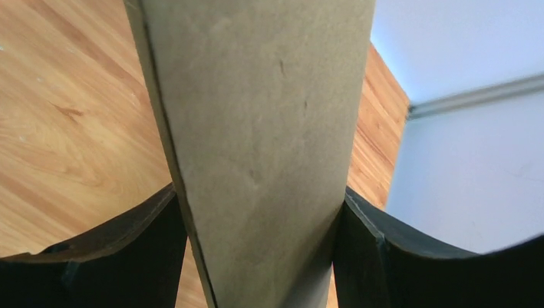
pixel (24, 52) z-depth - 27.0 centimetres.
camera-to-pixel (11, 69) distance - 26.2 centimetres.
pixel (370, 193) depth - 60.9 centimetres.
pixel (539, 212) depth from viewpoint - 52.9 centimetres.
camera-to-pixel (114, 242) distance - 7.8 centimetres.
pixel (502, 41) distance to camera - 63.1 centimetres.
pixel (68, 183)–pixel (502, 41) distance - 74.4 centimetres.
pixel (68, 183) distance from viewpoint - 28.0 centimetres.
